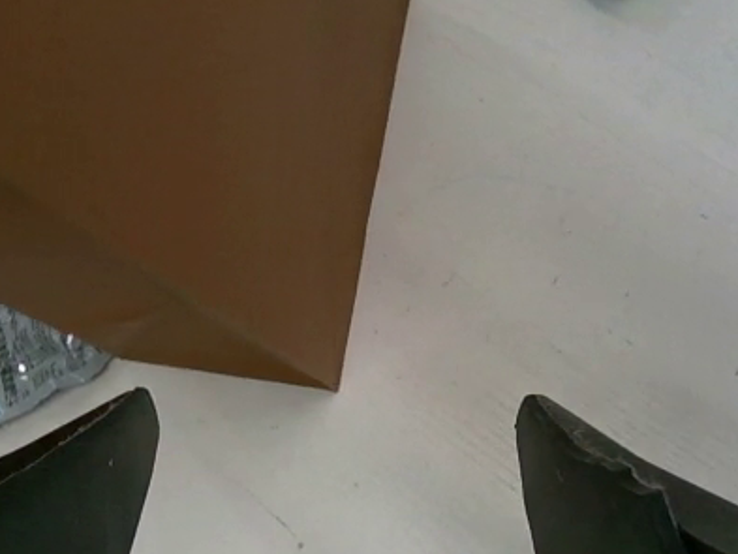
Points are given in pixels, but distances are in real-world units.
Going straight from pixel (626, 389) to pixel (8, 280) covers 0.238 meters.
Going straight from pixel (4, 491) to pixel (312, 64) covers 0.204 meters.
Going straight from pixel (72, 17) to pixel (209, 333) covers 0.123 meters.
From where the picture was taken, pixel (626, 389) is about 0.302 meters away.
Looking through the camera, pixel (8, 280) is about 0.238 meters away.
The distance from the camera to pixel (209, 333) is 0.247 meters.
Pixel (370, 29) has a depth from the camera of 0.327 meters.
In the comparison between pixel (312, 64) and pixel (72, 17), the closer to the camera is pixel (72, 17).
